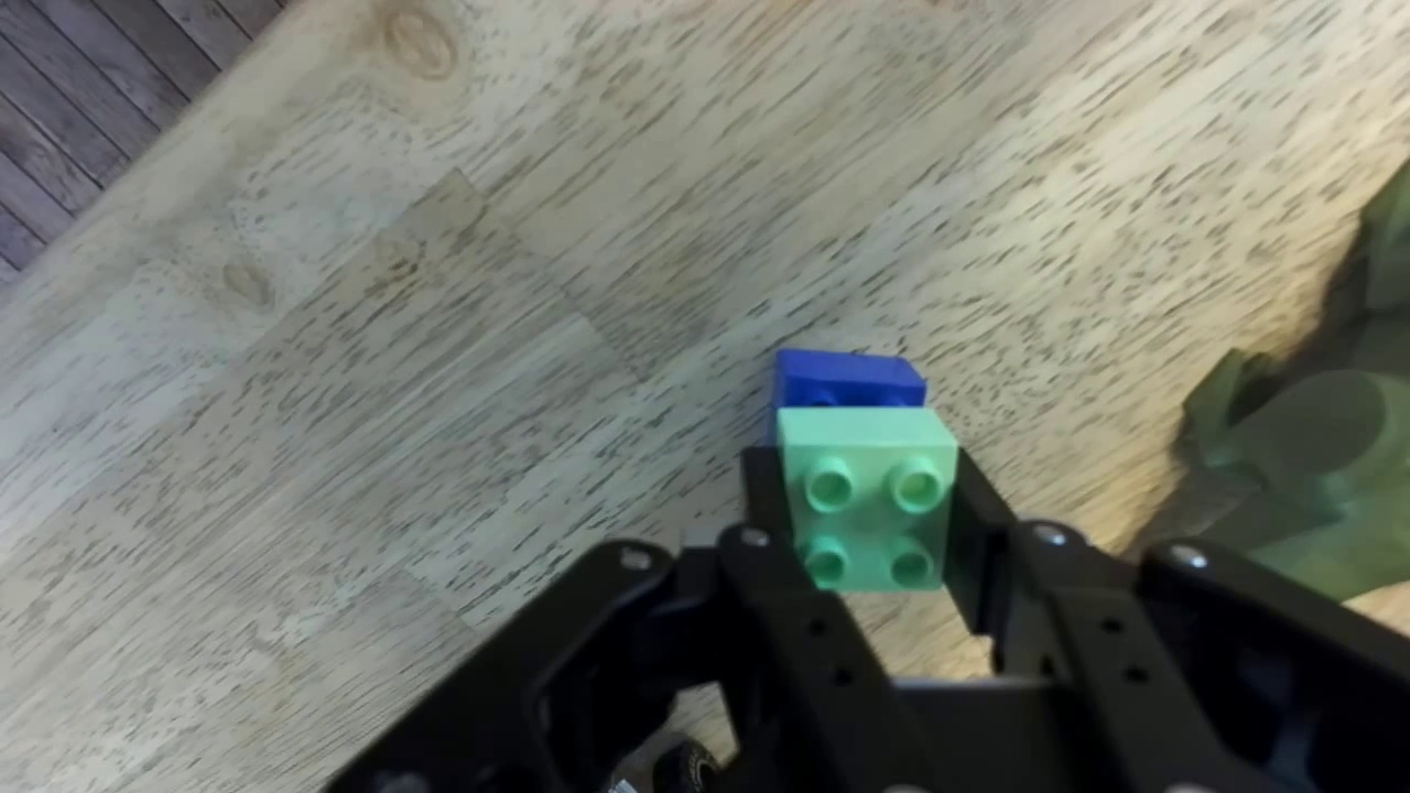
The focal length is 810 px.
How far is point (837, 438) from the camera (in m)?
0.150
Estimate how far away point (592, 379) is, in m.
0.190
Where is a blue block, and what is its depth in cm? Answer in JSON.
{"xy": [847, 376], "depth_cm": 17.3}
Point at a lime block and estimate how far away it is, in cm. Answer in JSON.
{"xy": [870, 519], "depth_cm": 15.2}
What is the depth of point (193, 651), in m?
0.216
